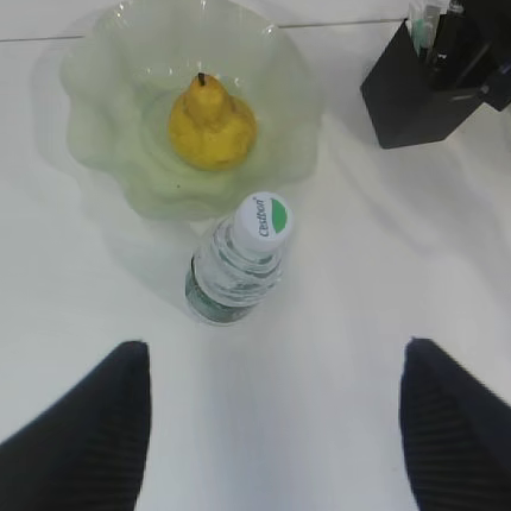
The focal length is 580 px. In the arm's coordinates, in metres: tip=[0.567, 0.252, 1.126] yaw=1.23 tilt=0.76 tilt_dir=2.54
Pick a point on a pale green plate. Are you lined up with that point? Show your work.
Pale green plate: at (125, 74)
Where the gripper would land if lowered straight down: (157, 430)
Offset right in the picture ~ -0.051 m
Offset up in the picture ~ 0.295 m
Picture right, in the arm's axes = (cos(yaw), sin(yaw)) = (cos(1.23), sin(1.23)) = (0.334, 0.942)
Picture up, in the arm's axes = (-sin(yaw), cos(yaw)) = (-0.942, 0.334)
Move = offset right * picture right + offset up * picture up = -0.051 * (0.334, 0.942) + 0.295 * (-0.942, 0.334) = (-0.295, 0.050) m
New position = tip + move = (0.567, 0.252) + (-0.295, 0.050) = (0.272, 0.302) m
Length of the move = sqrt((-0.295)**2 + 0.050**2) = 0.299 m
Lined up (within 0.02 m)? 0.299 >= 0.02, so no
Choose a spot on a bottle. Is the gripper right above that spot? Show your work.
Bottle: at (235, 267)
Where the gripper would land if lowered straight down: (157, 430)
Offset right in the picture ~ 0.031 m
Offset up in the picture ~ 0.089 m
Picture right, in the arm's axes = (cos(yaw), sin(yaw)) = (cos(1.23), sin(1.23)) = (0.334, 0.942)
Picture up, in the arm's axes = (-sin(yaw), cos(yaw)) = (-0.942, 0.334)
Move = offset right * picture right + offset up * picture up = 0.031 * (0.334, 0.942) + 0.089 * (-0.942, 0.334) = (-0.073, 0.059) m
New position = tip + move = (0.567, 0.252) + (-0.073, 0.059) = (0.494, 0.311) m
Length of the move = sqrt((-0.073)**2 + 0.059**2) = 0.094 m
Lined up (within 0.02 m)? 0.094 >= 0.02, so no
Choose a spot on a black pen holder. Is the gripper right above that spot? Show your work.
Black pen holder: at (410, 113)
Where the gripper would land if lowered straight down: (157, 430)
Offset right in the picture ~ 0.197 m
Offset up in the picture ~ 0.267 m
Picture right, in the arm's axes = (cos(yaw), sin(yaw)) = (cos(1.23), sin(1.23)) = (0.334, 0.942)
Picture up, in the arm's axes = (-sin(yaw), cos(yaw)) = (-0.942, 0.334)
Move = offset right * picture right + offset up * picture up = 0.197 * (0.334, 0.942) + 0.267 * (-0.942, 0.334) = (-0.186, 0.275) m
New position = tip + move = (0.567, 0.252) + (-0.186, 0.275) = (0.381, 0.527) m
Length of the move = sqrt((-0.186)**2 + 0.275**2) = 0.332 m
Lined up (within 0.02 m)? 0.332 >= 0.02, so no
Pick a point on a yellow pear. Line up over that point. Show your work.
Yellow pear: at (212, 125)
Where the gripper would land if lowered straight down: (157, 430)
Offset right in the picture ~ 0.022 m
Offset up in the picture ~ 0.228 m
Picture right, in the arm's axes = (cos(yaw), sin(yaw)) = (cos(1.23), sin(1.23)) = (0.334, 0.942)
Picture up, in the arm's axes = (-sin(yaw), cos(yaw)) = (-0.942, 0.334)
Move = offset right * picture right + offset up * picture up = 0.022 * (0.334, 0.942) + 0.228 * (-0.942, 0.334) = (-0.207, 0.097) m
New position = tip + move = (0.567, 0.252) + (-0.207, 0.097) = (0.360, 0.349) m
Length of the move = sqrt((-0.207)**2 + 0.097**2) = 0.229 m
Lined up already (within 0.02 m)? 0.229 >= 0.02, so no
